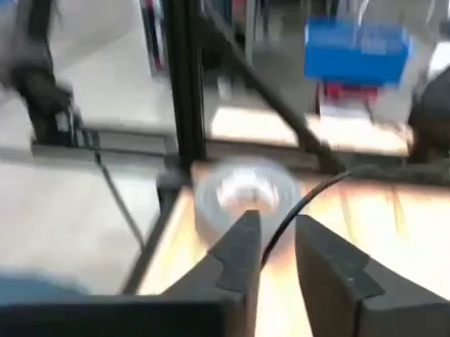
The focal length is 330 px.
The tape roll at pixel (241,201) sits on which side of the fingers, left or right? Left
How much reach is still needed along the approach axis to get level with the tape roll at pixel (241,201), in cm? 30.6 centimeters
